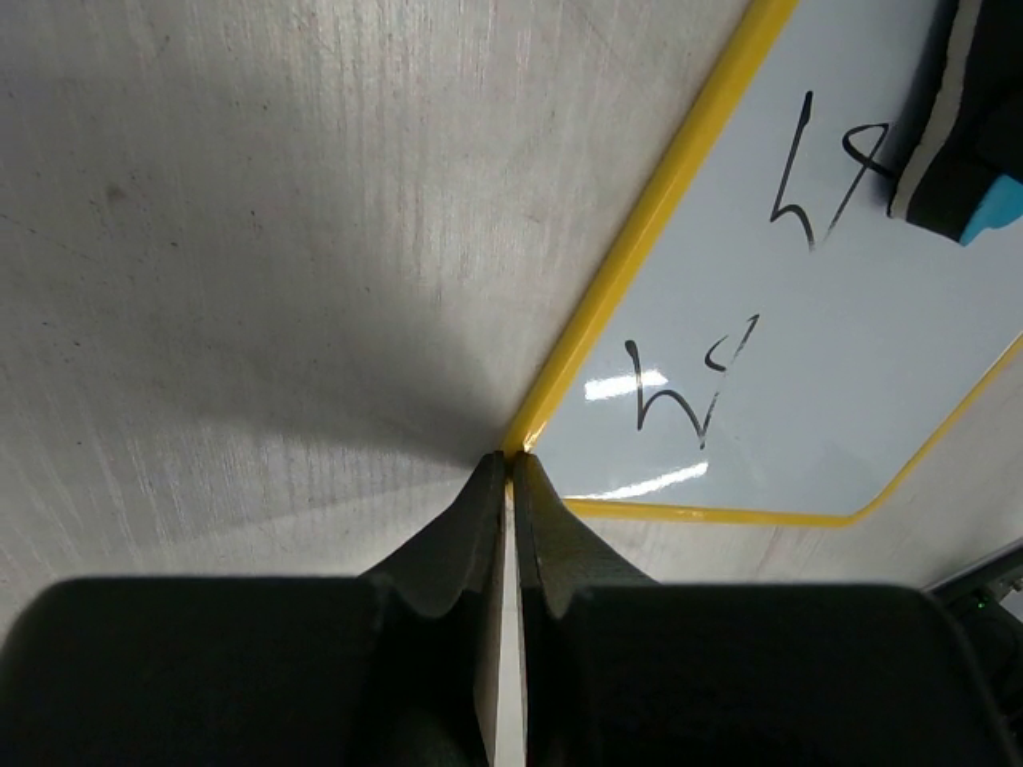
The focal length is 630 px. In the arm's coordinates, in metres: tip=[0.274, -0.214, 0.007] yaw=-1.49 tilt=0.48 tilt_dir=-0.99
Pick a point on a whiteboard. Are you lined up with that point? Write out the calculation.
Whiteboard: pixel (804, 363)
Where the gripper would land: (504, 459)
Error right in the image ~ 0.093 m
Error up in the image ~ 0.001 m
Image right, in the arm's axes = (cos(yaw), sin(yaw)) = (cos(-1.49), sin(-1.49)) = (0.081, -0.997)
Image up, in the arm's axes = (-sin(yaw), cos(yaw)) = (0.997, 0.081)
Move = error right * image right + error up * image up = 0.093 * (0.081, -0.997) + 0.001 * (0.997, 0.081) = (0.009, -0.093) m
Goal = tip + move = (0.274, -0.214) + (0.009, -0.093) = (0.283, -0.307) m
Length of the move = sqrt(0.009**2 + (-0.093)**2) = 0.093 m
Lined up (within 0.02 m)? 0.093 >= 0.02, so no
